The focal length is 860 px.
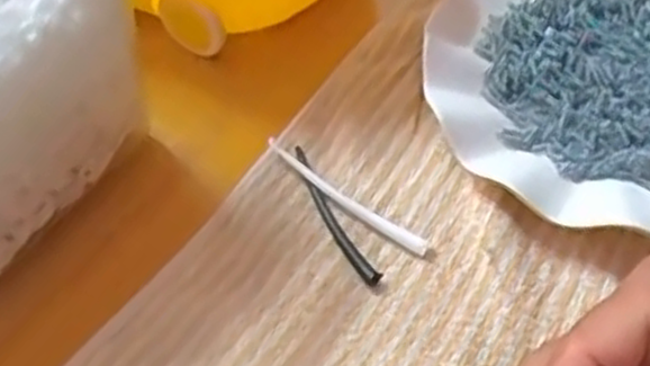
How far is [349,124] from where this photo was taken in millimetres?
421

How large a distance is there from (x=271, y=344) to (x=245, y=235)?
0.053 meters

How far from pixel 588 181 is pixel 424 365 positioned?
0.369ft

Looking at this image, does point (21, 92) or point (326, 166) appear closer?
point (21, 92)

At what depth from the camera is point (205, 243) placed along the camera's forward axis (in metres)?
0.384

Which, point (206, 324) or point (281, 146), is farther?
point (281, 146)

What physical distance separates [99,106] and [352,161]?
0.118 meters

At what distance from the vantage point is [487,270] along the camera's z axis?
14.29 inches

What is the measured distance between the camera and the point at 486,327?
348 millimetres

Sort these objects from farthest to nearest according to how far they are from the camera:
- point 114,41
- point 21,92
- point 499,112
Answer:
point 499,112
point 114,41
point 21,92

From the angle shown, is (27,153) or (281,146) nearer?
(27,153)

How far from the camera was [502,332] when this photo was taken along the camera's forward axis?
1.132ft

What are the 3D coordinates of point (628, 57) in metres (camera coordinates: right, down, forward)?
(0.147, -0.061, 0.414)

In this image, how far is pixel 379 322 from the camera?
35.7cm

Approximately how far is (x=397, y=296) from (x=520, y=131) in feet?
0.326

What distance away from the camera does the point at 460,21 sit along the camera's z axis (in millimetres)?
430

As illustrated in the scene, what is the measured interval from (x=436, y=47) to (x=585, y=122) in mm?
79

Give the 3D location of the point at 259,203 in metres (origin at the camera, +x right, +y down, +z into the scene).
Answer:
(-0.030, 0.009, 0.396)

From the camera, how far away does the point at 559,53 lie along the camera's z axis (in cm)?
41.7

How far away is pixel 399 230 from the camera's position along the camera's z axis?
1.235 ft

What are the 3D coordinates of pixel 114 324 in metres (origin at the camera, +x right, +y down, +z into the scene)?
(-0.090, 0.061, 0.367)

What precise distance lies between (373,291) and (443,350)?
4.0 centimetres

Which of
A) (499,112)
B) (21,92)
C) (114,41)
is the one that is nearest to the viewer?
(21,92)
